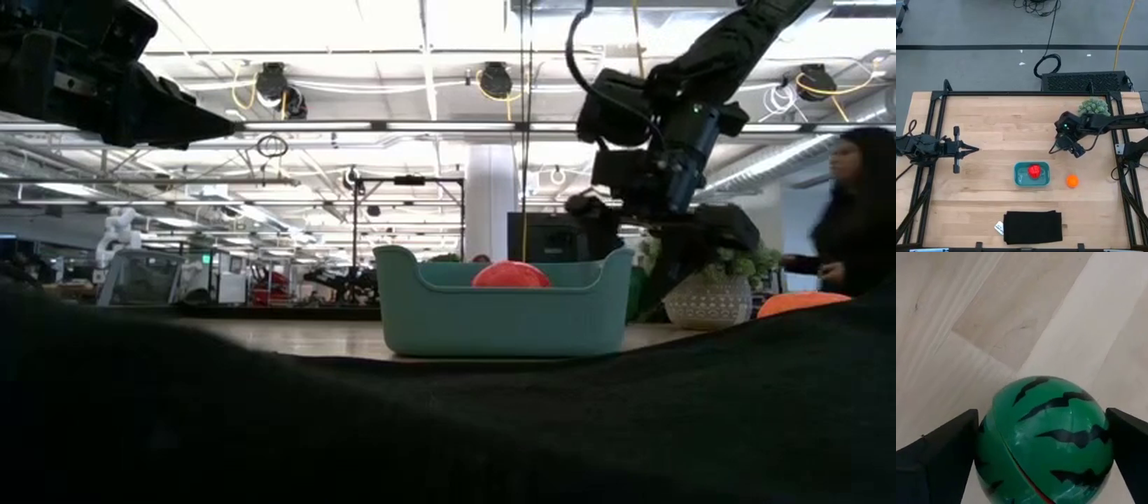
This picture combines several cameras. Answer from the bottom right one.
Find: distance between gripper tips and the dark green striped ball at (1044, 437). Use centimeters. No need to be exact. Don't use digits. Three centimetres
